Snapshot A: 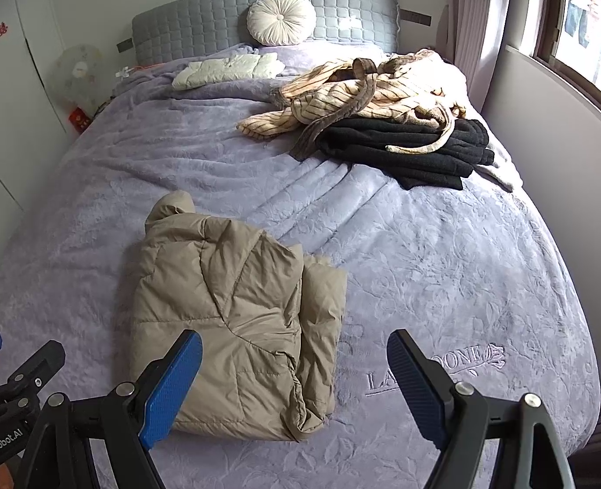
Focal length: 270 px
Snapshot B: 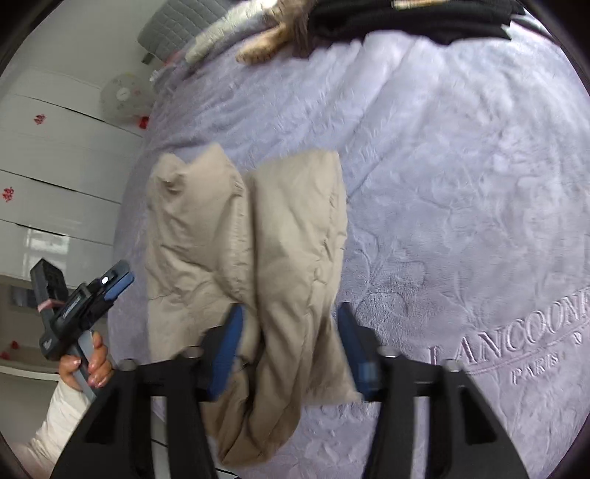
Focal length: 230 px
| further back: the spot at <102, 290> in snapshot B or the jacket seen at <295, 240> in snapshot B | the spot at <102, 290> in snapshot B |
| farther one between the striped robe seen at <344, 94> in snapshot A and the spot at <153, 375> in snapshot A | the striped robe seen at <344, 94> in snapshot A |
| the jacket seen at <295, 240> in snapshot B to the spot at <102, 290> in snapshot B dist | 30 cm |
